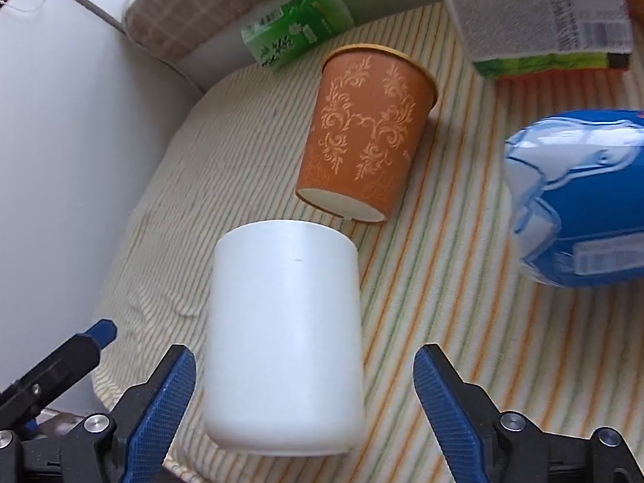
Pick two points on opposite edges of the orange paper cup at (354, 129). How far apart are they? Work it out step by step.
Real span ~ 5.8 cm
Opposite edges: (311, 119), (418, 146)
Apparent span = sqrt((418 - 311)**2 + (146 - 119)**2) = 110 px
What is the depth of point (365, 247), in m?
0.205
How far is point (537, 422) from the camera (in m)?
0.112
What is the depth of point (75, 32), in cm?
41.6
